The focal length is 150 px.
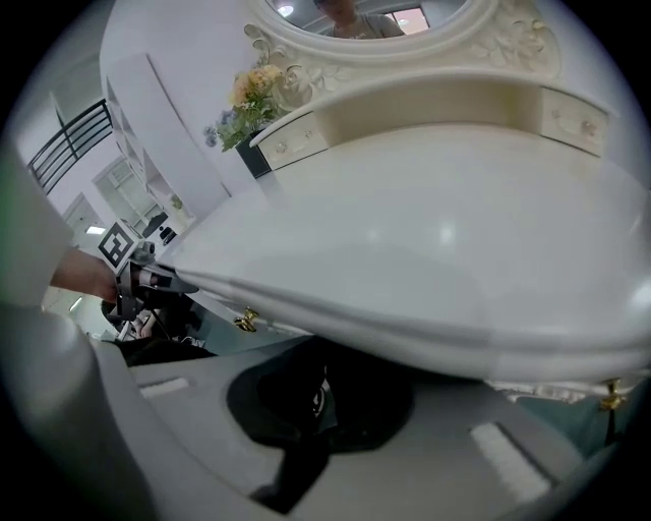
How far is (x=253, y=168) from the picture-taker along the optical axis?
0.413 meters

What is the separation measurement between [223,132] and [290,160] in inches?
13.14

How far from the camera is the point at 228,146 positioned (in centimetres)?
41.1

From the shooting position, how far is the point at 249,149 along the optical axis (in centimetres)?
36.1

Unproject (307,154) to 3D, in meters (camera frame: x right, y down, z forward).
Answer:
(-0.033, -0.226, 0.291)

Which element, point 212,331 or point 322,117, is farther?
point 212,331

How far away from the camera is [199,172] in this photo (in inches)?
26.25

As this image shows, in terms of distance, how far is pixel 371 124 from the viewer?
0.817ft

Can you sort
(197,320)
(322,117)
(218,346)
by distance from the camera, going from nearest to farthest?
(322,117) → (218,346) → (197,320)

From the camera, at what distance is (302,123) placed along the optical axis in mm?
241

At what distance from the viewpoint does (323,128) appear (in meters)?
0.249

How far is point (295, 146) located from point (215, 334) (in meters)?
1.462

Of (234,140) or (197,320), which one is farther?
(197,320)

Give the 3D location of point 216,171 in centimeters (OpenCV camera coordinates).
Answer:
(-62.1, -51.2, 71.2)

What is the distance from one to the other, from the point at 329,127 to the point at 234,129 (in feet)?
1.195

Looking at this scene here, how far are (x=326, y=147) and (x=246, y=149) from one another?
10.42 inches

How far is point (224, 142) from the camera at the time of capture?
405mm
